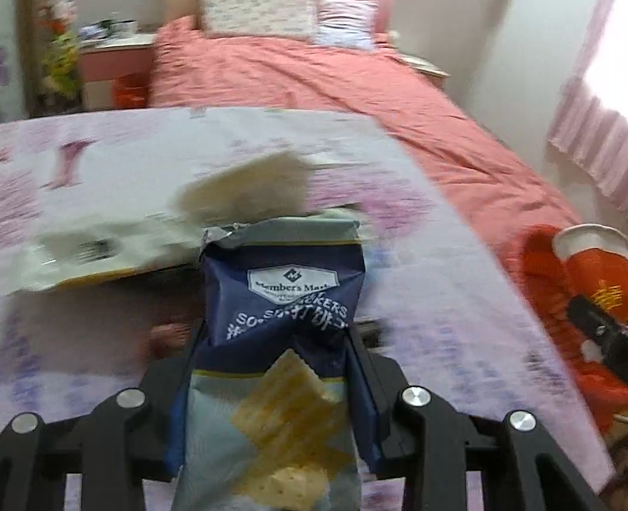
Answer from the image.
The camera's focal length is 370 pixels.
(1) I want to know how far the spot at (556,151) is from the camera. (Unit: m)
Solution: 2.244 metres.
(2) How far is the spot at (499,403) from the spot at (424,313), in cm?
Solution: 9.9 centimetres.
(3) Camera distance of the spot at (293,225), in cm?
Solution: 12.4 centimetres.
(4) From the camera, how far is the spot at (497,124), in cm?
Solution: 271.6 centimetres.
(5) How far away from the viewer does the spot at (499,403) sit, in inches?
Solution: 9.6 inches.
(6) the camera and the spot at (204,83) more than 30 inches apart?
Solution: Yes.
